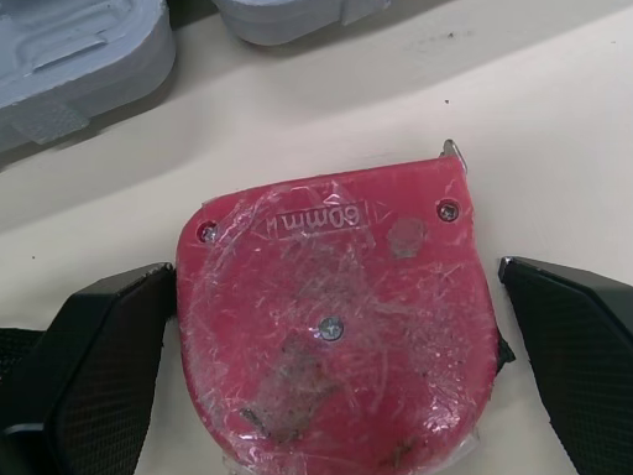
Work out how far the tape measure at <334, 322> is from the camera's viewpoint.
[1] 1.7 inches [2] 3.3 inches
2
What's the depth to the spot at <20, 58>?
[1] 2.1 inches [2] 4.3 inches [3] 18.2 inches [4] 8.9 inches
2
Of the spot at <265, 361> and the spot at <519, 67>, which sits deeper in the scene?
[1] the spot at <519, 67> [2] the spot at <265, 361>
1
